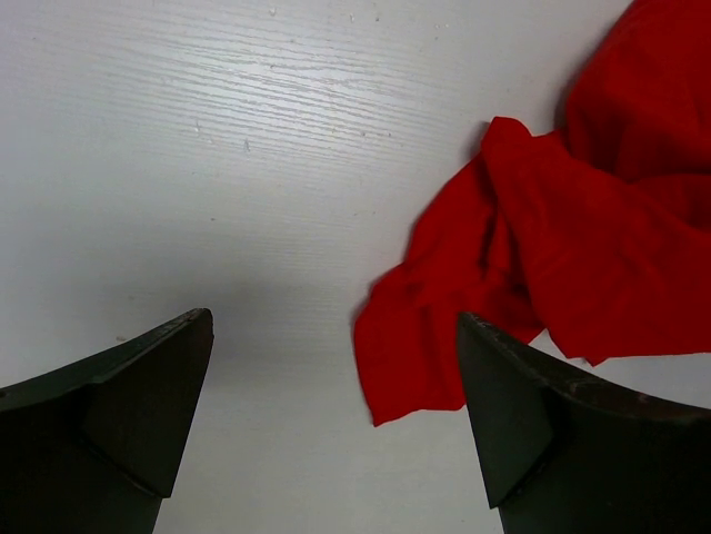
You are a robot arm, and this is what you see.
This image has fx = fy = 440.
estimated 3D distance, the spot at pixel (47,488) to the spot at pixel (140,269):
23 cm
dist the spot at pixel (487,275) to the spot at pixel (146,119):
26 cm
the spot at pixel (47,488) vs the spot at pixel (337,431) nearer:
the spot at pixel (47,488)
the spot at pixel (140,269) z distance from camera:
28 cm
